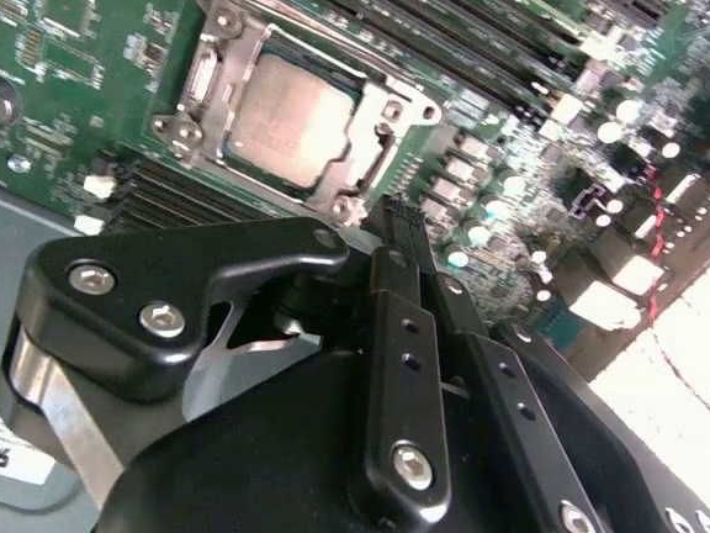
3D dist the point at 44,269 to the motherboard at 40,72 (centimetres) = 16.7
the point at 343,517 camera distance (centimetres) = 6.1
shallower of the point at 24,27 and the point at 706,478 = point at 706,478
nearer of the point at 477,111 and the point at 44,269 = point at 44,269
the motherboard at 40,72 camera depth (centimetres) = 19.2
